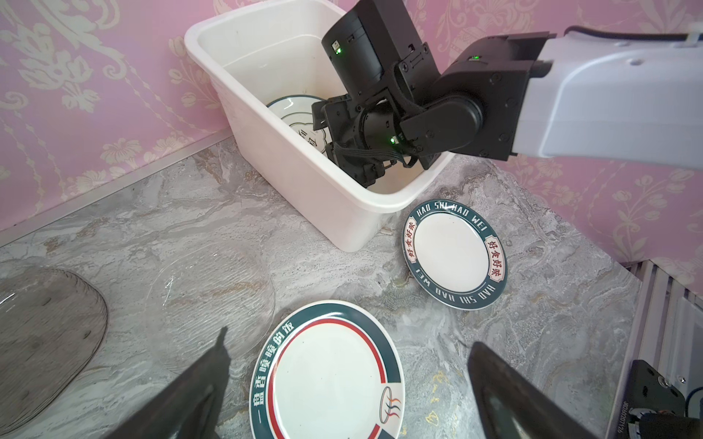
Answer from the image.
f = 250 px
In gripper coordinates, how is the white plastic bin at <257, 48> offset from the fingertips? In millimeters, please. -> left 134, up 133, forward 386
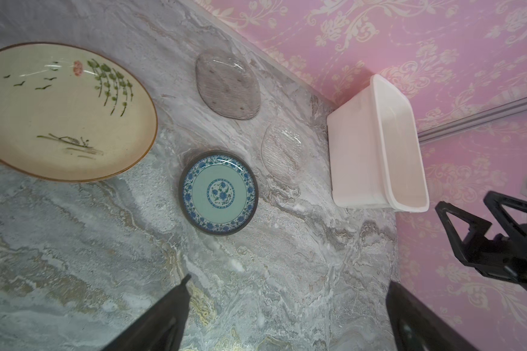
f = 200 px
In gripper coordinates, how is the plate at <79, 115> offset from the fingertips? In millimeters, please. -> left 294, up 32, forward 239
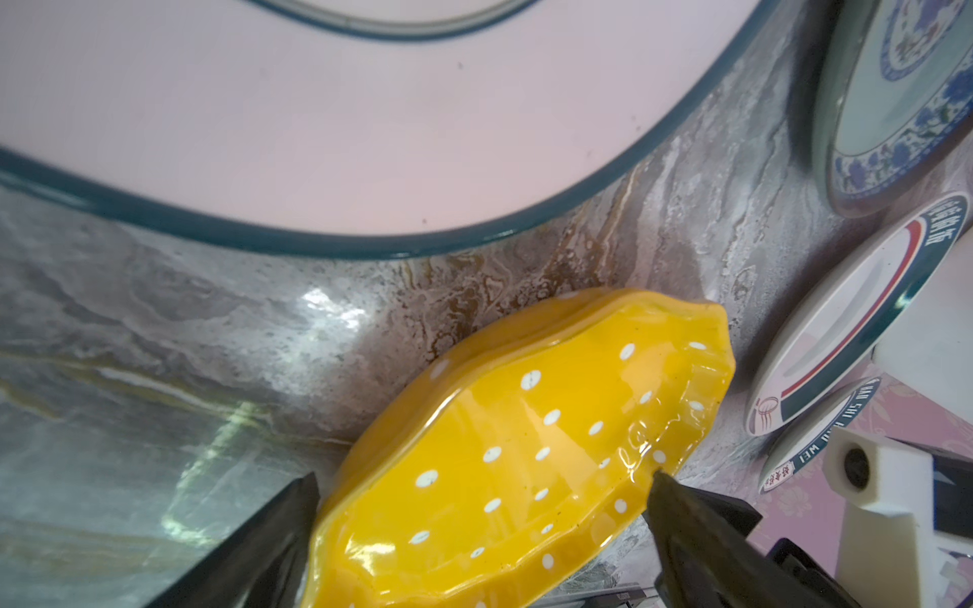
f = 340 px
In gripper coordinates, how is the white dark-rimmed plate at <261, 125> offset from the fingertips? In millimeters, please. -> left 35, up 86, forward 1
